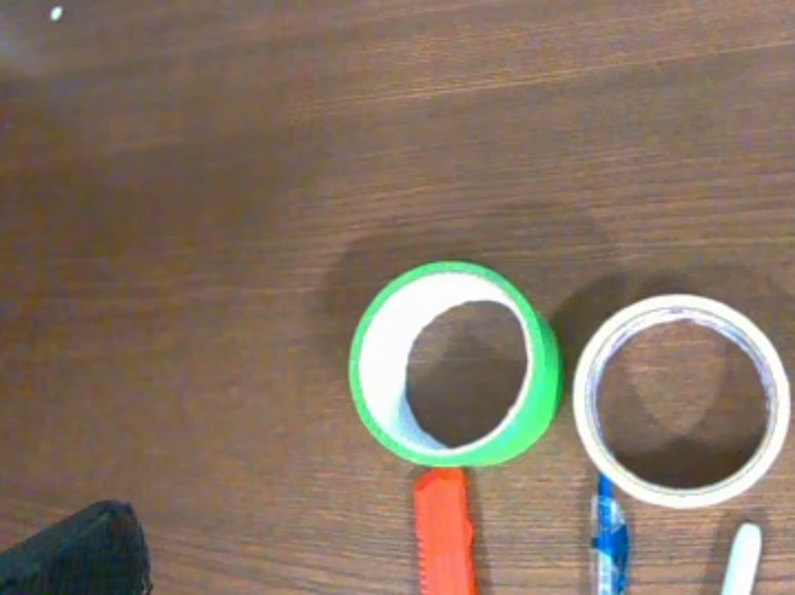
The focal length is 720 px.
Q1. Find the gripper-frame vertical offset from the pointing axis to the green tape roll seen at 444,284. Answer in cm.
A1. Down 7.8 centimeters

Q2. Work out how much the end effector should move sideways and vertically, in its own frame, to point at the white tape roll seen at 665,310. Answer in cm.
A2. Right 7.5 centimeters, then down 8.3 centimeters

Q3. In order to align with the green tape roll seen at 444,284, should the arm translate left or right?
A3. Left

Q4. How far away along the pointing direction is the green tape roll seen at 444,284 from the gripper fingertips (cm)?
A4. 23.5 centimeters

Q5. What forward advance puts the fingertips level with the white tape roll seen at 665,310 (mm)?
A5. 218 millimeters

